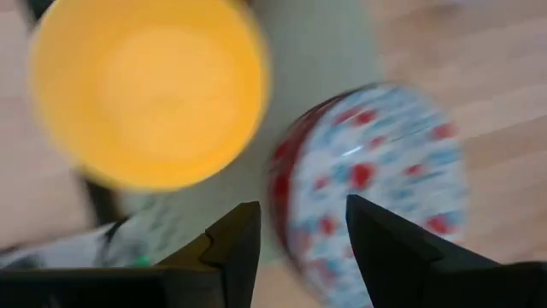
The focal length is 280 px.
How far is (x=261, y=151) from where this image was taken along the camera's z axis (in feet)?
1.118

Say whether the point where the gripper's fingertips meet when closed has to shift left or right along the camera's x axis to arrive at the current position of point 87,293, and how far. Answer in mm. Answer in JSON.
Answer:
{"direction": "left", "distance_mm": 35}

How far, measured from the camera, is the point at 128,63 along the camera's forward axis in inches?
6.21

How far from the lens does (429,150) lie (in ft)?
0.552

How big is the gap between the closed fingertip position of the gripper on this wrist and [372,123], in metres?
0.086

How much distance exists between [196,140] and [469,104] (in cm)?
38.6

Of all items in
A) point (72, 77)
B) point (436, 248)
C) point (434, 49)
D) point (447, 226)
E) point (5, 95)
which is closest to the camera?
point (436, 248)

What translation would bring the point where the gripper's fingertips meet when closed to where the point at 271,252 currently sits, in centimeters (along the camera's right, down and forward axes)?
(-1.6, 10.2, 23.9)

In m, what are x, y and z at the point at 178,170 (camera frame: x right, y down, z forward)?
(-0.055, 0.008, 0.155)

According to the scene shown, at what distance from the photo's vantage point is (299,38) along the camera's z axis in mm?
341

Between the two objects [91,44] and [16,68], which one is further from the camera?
[16,68]

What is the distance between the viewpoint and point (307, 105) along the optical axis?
346 mm

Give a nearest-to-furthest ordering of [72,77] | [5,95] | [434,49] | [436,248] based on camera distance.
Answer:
[436,248]
[72,77]
[5,95]
[434,49]

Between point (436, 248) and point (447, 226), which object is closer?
point (436, 248)

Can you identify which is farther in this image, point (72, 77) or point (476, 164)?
point (476, 164)

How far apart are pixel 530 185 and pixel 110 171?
20.60 inches

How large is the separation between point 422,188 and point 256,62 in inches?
4.94

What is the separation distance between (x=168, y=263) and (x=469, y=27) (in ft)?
1.539

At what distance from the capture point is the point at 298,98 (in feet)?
1.130

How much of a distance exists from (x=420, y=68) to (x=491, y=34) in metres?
0.118

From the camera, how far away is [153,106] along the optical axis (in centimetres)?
16.2

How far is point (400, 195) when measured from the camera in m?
0.173

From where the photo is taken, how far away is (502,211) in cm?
39.3

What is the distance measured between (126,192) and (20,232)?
0.401ft

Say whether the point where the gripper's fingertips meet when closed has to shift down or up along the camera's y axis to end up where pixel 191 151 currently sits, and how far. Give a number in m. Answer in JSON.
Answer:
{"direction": "up", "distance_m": 0.023}

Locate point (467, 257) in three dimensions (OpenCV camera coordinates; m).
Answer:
(0.042, 0.022, 0.060)

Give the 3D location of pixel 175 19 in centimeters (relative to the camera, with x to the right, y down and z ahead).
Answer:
(-5.5, -7.6, 15.1)
